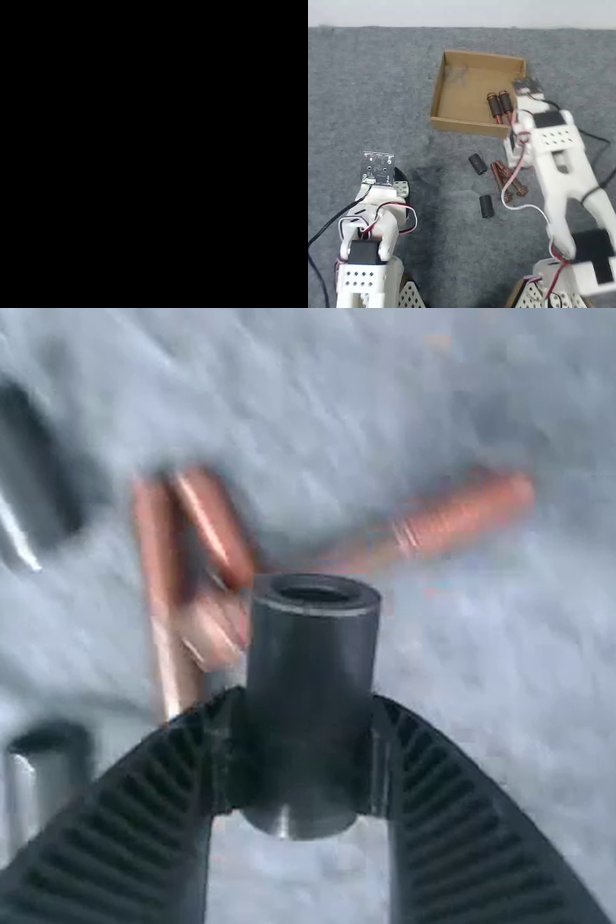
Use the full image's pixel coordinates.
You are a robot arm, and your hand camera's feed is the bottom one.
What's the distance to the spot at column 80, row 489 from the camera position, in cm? 17.2cm.
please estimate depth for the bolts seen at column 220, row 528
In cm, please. 16.3cm.
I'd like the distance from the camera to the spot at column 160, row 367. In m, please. 0.163m.
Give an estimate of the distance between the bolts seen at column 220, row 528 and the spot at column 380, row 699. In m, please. 0.057m.
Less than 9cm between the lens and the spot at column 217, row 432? Nope.
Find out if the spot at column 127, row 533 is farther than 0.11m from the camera Yep.
